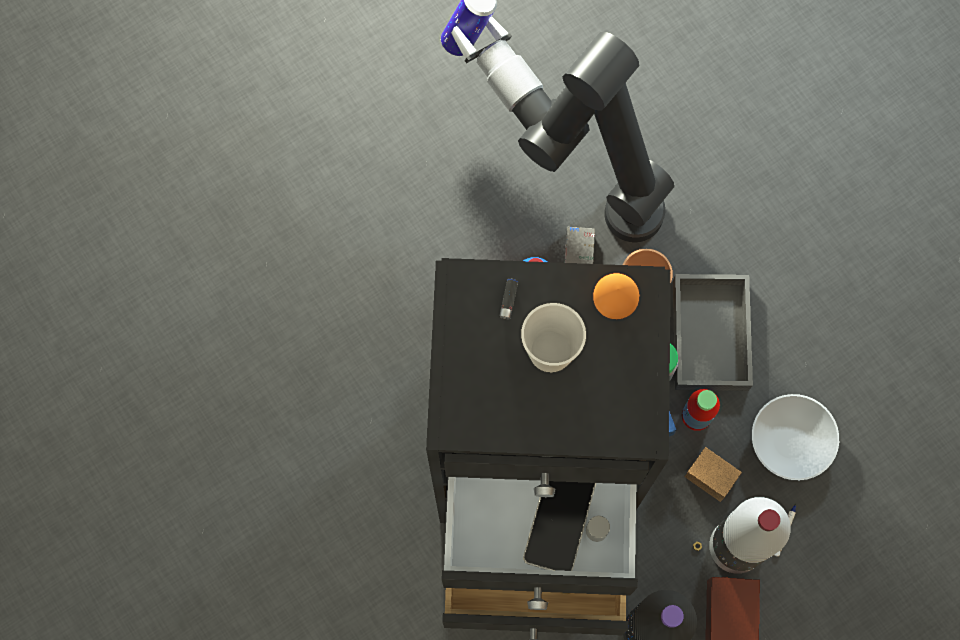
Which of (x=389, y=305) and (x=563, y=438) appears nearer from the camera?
(x=563, y=438)

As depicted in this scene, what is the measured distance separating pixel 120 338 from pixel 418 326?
0.499 metres

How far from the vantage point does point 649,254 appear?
2628 millimetres

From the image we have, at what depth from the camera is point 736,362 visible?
2.653 metres

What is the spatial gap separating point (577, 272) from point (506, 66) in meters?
0.564

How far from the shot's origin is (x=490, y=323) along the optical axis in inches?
78.59

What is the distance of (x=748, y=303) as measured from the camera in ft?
8.664

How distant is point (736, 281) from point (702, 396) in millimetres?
254

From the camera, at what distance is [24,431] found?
2628mm

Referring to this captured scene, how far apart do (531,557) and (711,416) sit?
50.7cm

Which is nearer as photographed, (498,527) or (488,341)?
(488,341)

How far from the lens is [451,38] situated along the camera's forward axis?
2.518 meters

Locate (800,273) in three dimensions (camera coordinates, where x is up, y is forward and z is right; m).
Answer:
(0.079, 2.696, 0.542)

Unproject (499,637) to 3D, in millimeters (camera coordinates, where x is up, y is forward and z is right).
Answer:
(-506, 2540, 31)

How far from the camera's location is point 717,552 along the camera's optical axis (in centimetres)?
251.2

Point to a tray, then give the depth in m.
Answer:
(712, 332), 2.666 m

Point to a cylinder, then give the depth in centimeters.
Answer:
(597, 528), 214.1 centimeters

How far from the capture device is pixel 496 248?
2.709 metres

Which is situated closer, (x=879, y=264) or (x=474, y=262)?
(x=474, y=262)
